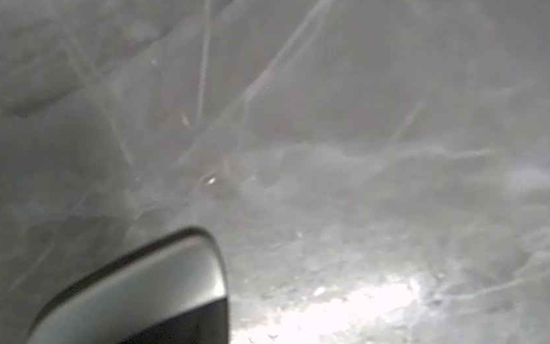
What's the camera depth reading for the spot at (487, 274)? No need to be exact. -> 5 inches
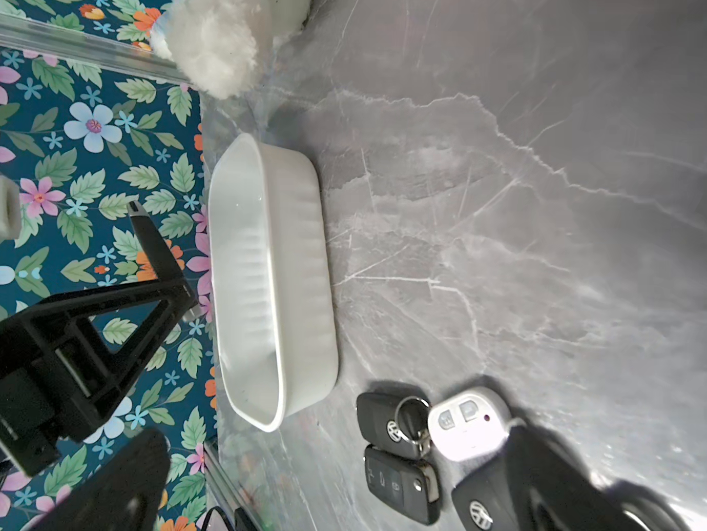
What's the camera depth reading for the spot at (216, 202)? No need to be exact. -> 14 inches
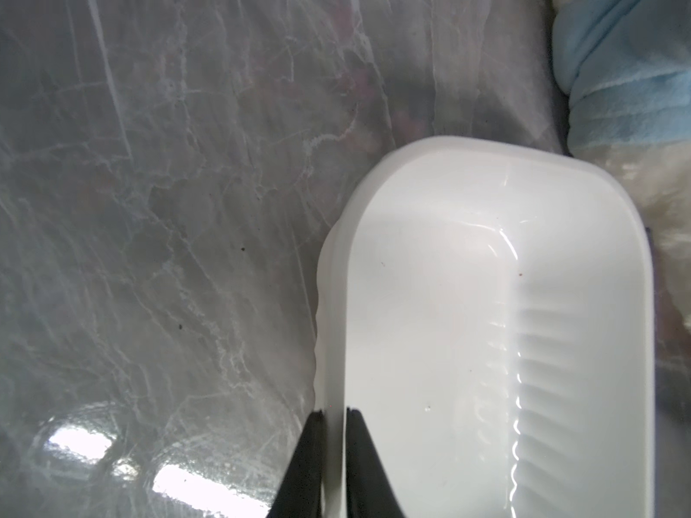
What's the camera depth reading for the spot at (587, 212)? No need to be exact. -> 5 inches
